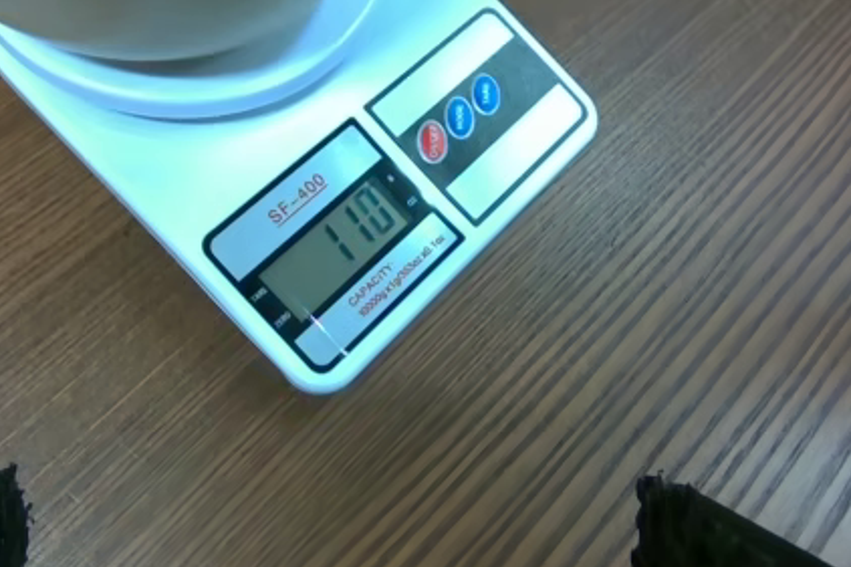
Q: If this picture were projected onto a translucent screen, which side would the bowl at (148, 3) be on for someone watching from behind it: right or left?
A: right
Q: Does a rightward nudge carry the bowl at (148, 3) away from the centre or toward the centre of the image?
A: toward the centre
